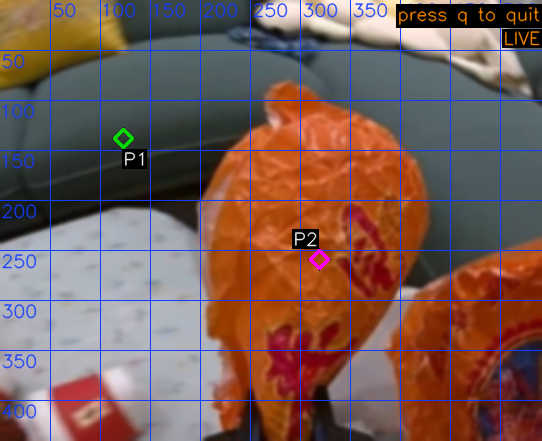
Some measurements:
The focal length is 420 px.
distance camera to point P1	0.807 metres
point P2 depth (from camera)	0.101 metres
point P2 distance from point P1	0.794 metres
